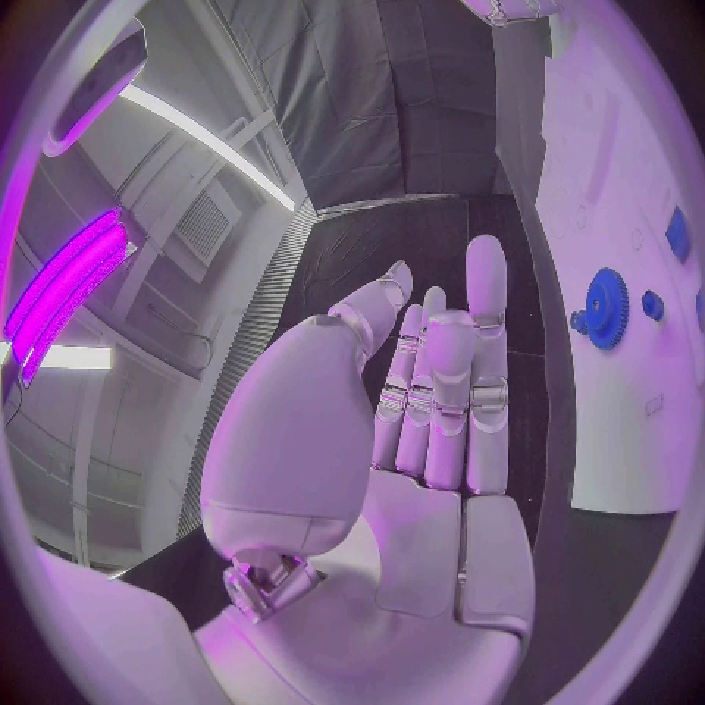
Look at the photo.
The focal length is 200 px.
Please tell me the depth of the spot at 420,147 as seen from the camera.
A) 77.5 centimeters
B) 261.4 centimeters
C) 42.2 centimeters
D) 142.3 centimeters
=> A
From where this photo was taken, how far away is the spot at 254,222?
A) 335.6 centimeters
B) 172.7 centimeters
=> B
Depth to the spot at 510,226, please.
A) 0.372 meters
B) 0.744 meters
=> B
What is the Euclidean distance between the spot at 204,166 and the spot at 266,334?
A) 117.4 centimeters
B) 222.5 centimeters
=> A
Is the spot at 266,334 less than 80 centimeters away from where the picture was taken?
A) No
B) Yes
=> A
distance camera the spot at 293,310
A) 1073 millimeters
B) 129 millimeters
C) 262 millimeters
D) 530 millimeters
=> A
